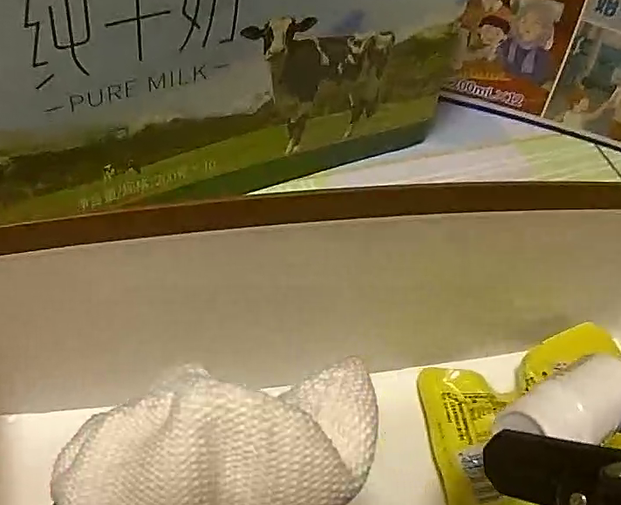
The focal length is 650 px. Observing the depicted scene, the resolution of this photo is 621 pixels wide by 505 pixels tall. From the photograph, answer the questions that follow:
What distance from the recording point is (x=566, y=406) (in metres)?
0.168

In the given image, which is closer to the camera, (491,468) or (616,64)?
(491,468)

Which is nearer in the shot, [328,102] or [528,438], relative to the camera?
[528,438]

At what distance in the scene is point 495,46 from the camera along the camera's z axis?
0.407m

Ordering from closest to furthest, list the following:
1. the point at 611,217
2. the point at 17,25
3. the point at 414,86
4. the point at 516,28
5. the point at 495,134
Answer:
the point at 17,25, the point at 611,217, the point at 414,86, the point at 516,28, the point at 495,134

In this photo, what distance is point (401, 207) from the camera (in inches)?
8.30

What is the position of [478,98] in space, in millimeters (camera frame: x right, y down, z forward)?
(119, -109, 439)

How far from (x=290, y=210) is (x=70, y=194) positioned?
5.37 inches

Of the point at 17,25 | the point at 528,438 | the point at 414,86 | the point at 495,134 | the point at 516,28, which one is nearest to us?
the point at 528,438

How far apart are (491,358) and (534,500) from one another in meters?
0.157

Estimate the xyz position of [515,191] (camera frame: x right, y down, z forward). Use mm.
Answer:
(72, -22, 219)

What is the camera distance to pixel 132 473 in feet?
0.352

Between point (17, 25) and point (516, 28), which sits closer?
point (17, 25)

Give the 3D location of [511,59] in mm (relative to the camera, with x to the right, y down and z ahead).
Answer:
(138, -131, 412)

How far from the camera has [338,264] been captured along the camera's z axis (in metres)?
0.224

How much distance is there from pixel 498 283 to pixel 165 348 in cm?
13.4

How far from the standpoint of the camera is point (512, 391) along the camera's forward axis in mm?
295

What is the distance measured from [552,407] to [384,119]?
23.8cm

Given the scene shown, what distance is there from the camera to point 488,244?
235 mm

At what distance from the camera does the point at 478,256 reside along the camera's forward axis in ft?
0.785

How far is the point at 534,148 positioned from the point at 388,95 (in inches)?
5.28

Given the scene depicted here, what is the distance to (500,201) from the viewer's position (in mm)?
221

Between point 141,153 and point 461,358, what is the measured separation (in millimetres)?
177
